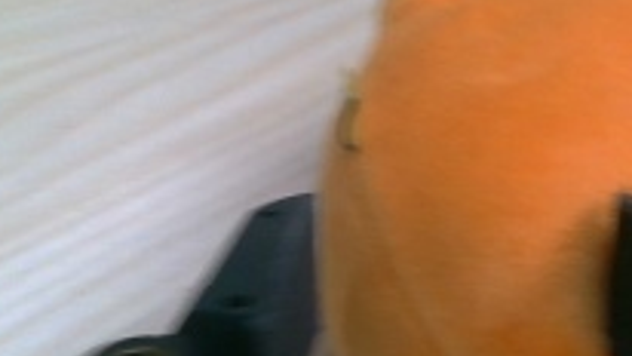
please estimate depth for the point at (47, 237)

17.0 cm.

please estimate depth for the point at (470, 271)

9.5 cm.

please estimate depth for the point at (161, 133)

20.1 cm.

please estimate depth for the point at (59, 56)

20.9 cm.

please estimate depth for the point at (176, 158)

19.7 cm.

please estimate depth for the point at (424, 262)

9.8 cm.

